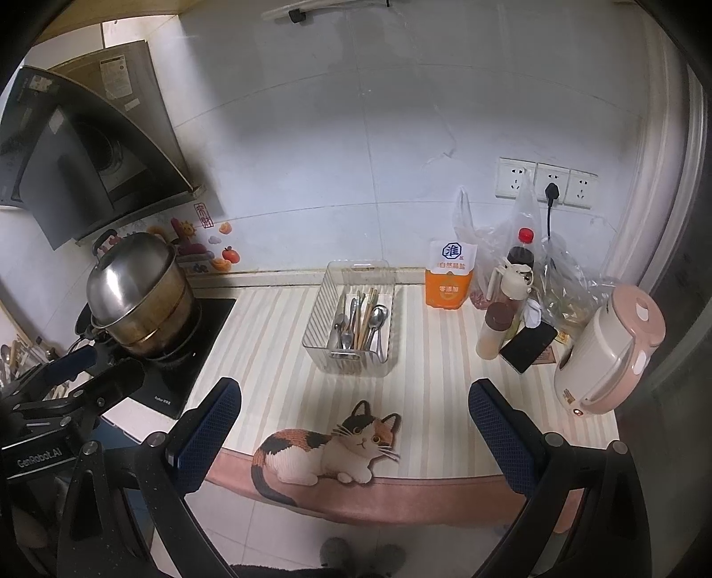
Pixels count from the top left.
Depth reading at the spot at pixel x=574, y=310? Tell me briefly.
Estimated at 0.466 m.
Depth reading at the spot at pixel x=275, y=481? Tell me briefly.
Estimated at 0.414 m.
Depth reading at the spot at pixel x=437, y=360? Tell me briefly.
Estimated at 0.554 m.
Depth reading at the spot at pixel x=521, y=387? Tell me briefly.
Estimated at 0.479 m.
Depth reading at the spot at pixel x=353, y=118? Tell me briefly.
Estimated at 0.408 m.
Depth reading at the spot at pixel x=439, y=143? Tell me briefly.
Estimated at 0.427 m.
